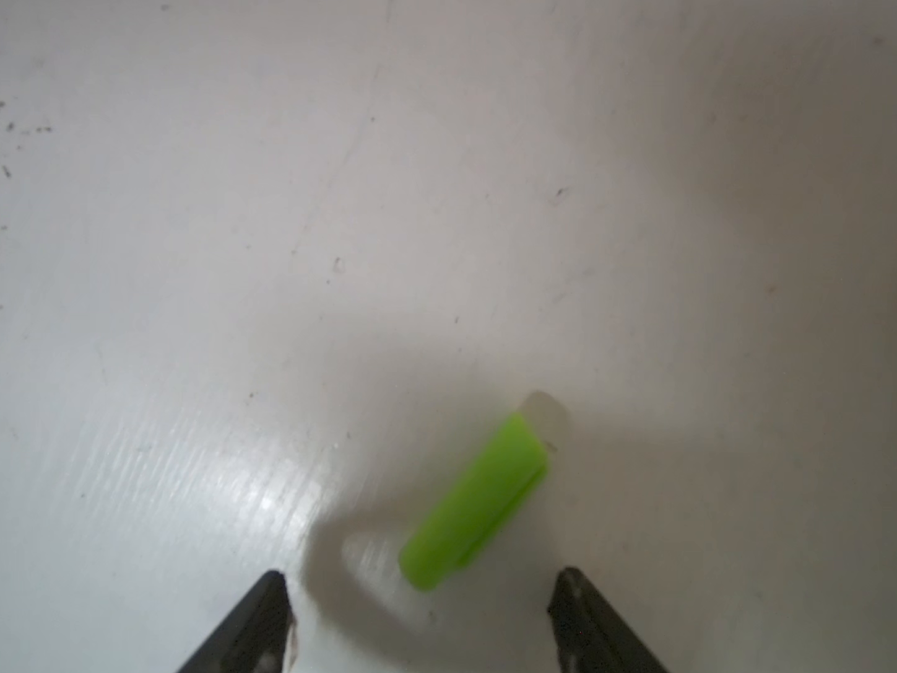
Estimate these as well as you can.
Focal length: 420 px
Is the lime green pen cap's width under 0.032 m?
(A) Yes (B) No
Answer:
(A) Yes
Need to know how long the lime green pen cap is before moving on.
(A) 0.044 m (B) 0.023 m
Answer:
(A) 0.044 m
